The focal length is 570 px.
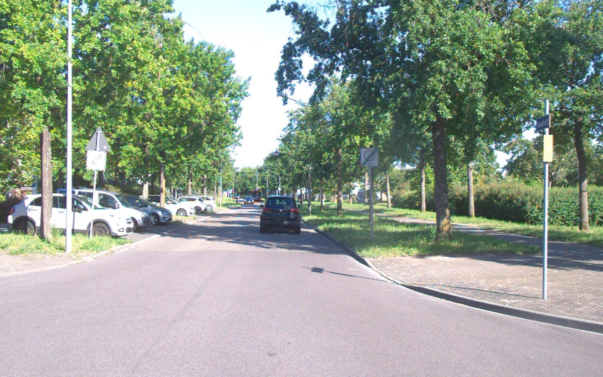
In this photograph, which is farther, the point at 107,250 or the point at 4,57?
the point at 107,250

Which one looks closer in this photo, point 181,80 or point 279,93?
point 279,93

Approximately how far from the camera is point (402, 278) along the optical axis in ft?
38.3

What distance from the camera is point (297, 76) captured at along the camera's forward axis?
18.8 m

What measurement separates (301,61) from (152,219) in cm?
1117

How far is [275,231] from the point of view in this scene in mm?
26886

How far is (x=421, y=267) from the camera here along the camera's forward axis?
13197mm

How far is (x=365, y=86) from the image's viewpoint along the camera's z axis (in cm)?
1786

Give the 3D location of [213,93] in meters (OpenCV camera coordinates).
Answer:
(-5.26, -5.41, 33.73)

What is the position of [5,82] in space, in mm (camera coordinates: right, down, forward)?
(-7877, -2696, 15131)

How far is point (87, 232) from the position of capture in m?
19.8

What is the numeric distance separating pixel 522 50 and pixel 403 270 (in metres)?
5.71

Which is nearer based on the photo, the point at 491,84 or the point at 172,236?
the point at 491,84

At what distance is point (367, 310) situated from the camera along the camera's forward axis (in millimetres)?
8253

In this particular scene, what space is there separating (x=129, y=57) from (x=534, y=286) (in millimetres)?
15577

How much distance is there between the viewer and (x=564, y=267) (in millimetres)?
12356

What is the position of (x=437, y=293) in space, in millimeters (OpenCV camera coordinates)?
(2379, 1746, 9855)

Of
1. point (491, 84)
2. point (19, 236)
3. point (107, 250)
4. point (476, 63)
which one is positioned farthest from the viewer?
point (19, 236)

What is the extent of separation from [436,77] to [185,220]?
2649 centimetres

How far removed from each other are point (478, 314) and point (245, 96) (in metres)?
26.5

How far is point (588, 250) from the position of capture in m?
15.6

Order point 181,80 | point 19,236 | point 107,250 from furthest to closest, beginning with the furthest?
point 181,80 → point 19,236 → point 107,250

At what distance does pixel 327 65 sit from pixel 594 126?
12.8 metres
